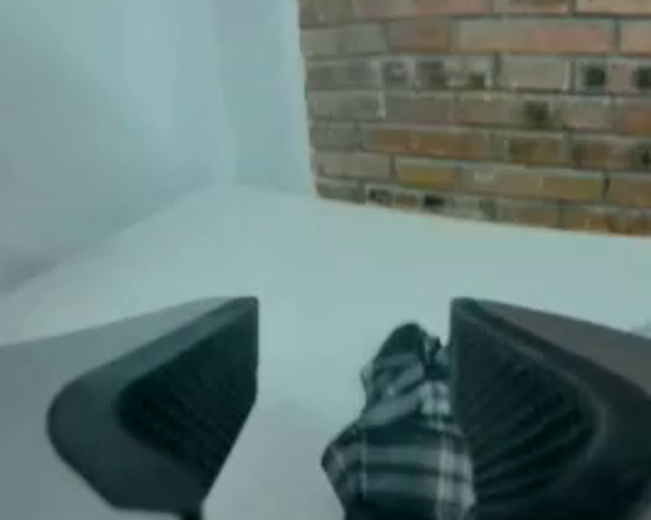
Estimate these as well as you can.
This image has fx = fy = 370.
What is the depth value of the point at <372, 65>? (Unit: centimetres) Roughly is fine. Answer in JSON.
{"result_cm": 57}
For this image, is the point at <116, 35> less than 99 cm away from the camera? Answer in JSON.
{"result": true}
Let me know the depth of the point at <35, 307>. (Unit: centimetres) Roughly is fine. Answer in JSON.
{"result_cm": 36}
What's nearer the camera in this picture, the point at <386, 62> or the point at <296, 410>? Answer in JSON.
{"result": "point at <296, 410>"}
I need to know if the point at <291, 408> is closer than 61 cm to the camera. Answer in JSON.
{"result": true}
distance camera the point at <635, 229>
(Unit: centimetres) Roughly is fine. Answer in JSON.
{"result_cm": 53}
